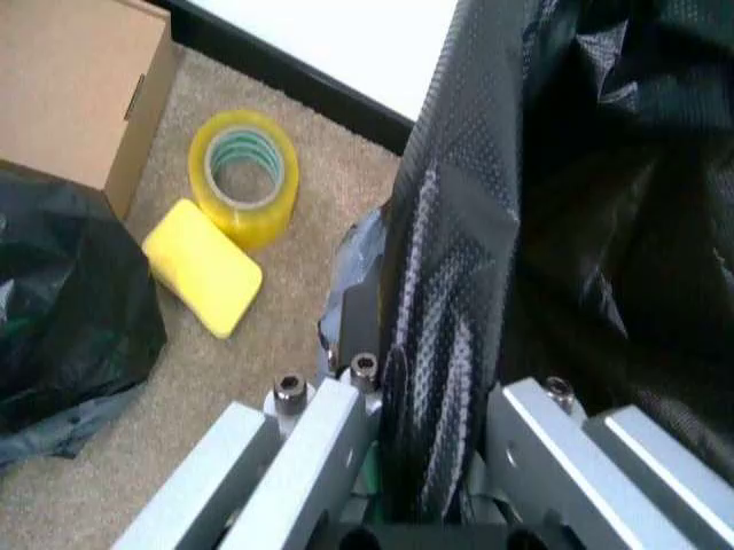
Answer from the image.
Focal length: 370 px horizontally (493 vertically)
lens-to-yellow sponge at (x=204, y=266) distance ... 15.2 in.
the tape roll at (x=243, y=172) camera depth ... 18.0 in.
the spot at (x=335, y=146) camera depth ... 20.1 in.
